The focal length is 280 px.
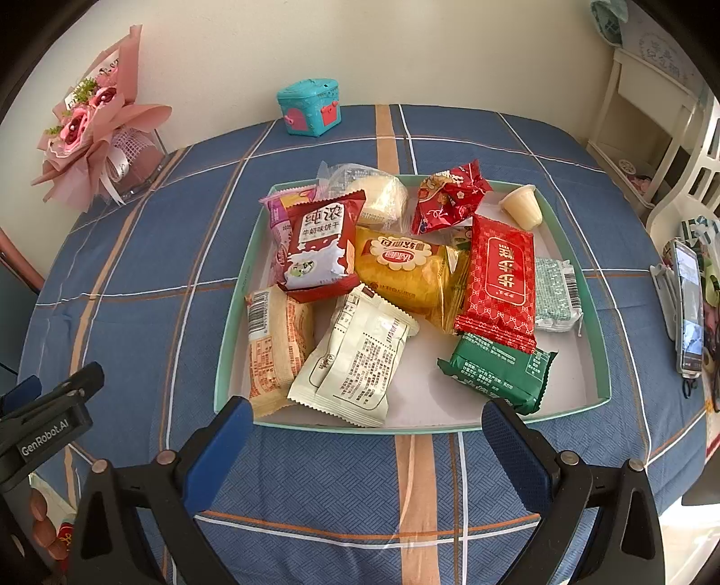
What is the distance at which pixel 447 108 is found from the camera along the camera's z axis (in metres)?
0.397

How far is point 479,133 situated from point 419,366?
0.387m

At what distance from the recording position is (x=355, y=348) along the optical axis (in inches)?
6.59

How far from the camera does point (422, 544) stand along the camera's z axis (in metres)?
0.136

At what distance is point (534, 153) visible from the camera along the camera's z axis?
0.320 metres

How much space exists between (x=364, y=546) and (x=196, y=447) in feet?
0.475

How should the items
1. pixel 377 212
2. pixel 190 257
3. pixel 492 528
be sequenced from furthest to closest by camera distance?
pixel 190 257
pixel 377 212
pixel 492 528

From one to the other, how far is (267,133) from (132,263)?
1.026 feet

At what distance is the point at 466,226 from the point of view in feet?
0.736

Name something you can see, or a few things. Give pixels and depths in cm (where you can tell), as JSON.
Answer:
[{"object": "white chair", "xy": [675, 149]}, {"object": "red bar", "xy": [500, 279], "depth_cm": 18.0}, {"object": "teal-rimmed tray", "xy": [599, 342], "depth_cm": 16.3}, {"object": "dark red milk biscuit pack", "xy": [317, 245], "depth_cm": 17.1}, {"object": "yellow cake pack", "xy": [405, 270], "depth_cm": 17.9}, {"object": "green pack", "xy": [497, 369], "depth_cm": 16.3}]

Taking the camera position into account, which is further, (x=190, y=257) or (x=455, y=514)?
(x=190, y=257)

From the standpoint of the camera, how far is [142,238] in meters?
0.300

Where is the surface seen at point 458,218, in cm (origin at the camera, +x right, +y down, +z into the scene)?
(8.1, -8.5, 21.9)

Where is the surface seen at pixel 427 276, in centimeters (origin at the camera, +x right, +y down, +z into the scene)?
(4.2, -2.7, 17.8)

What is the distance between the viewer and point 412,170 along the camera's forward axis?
0.973 ft

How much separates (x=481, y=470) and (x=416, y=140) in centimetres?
39.4

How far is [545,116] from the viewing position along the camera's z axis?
0.373 m

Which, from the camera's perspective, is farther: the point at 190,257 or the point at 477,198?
the point at 190,257
